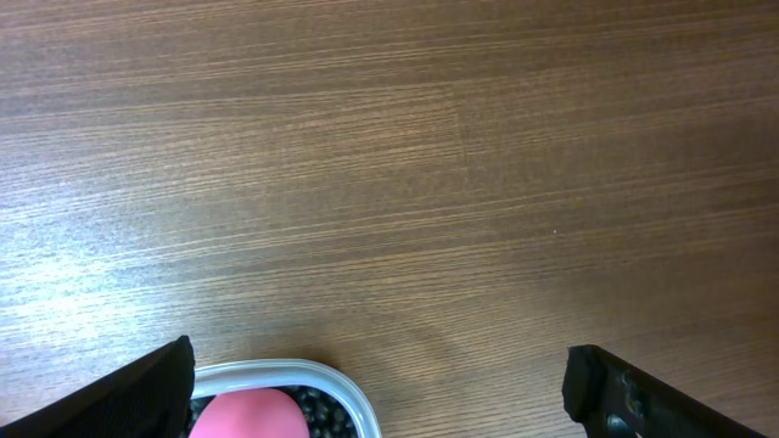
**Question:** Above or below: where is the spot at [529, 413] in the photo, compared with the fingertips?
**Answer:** below

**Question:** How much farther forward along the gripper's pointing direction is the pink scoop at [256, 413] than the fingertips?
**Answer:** 70 millimeters

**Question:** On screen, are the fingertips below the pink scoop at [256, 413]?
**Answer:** no

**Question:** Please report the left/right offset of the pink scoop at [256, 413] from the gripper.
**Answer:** left: 67 millimeters

